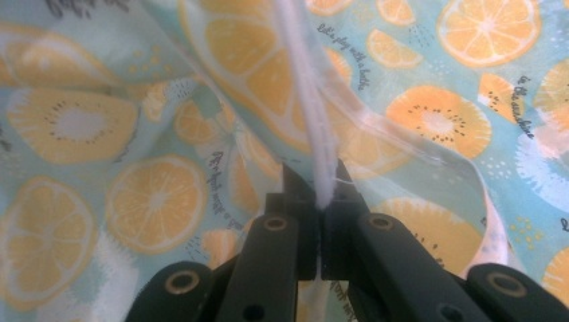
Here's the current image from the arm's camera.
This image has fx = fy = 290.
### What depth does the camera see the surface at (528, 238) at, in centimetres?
around 11.5 cm

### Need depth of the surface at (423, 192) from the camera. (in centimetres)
around 11.4 cm

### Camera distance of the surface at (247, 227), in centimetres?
around 11.7 cm

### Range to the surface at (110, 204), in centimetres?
around 14.2 cm

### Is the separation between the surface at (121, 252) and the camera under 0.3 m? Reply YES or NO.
YES

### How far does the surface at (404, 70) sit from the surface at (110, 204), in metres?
around 0.163 m

